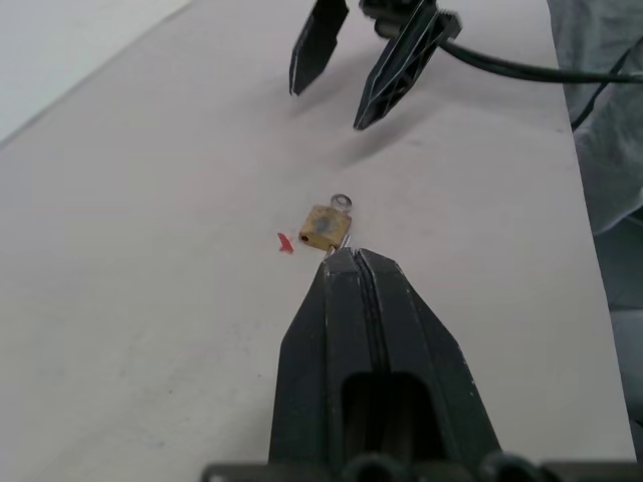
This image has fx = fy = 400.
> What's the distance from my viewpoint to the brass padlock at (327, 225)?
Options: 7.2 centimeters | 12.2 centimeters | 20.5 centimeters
20.5 centimeters
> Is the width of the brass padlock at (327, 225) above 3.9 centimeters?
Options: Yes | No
No
